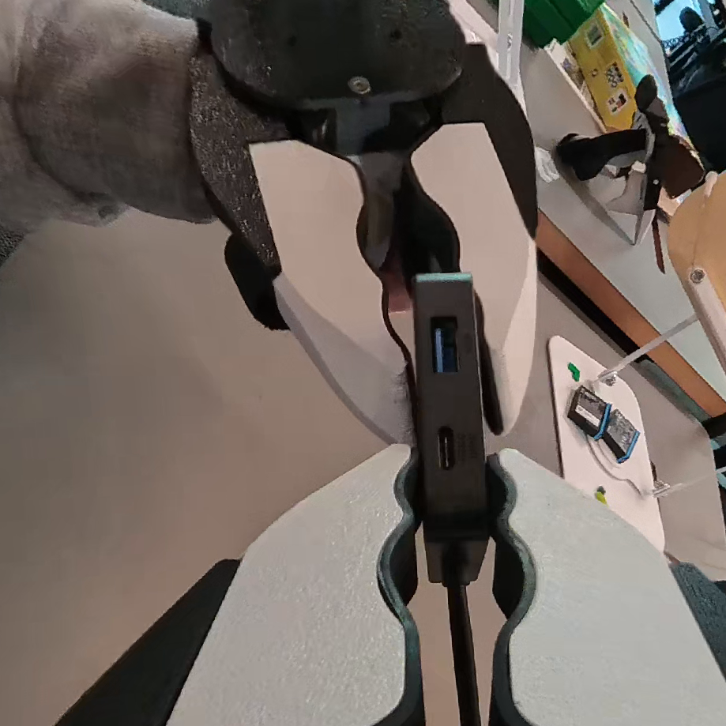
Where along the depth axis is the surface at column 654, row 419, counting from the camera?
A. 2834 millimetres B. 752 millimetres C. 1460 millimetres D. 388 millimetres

B.

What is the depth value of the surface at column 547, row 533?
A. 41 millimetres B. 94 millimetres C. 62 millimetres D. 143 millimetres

B.

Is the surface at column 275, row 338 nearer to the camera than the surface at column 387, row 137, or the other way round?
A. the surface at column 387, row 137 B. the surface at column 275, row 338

A.

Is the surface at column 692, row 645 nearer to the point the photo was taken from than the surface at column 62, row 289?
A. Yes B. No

A.

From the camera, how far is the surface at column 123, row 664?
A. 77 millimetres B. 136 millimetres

A.

